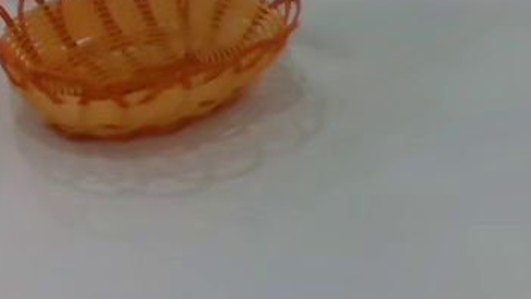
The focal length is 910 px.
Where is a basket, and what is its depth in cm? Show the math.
Position in the image: (131, 47)
Edges: (3, 67), (296, 23)
Span in pixels = √((296 − 3)² + (67 − 23)²) = 296 px
Real span ≈ 14.8 cm
Distance = focal length × real span / span in pixels = 910 × 14.8 / 296 = 45.5 cm
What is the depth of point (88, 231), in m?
0.370
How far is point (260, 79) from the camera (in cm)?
50.6
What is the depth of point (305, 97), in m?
0.491
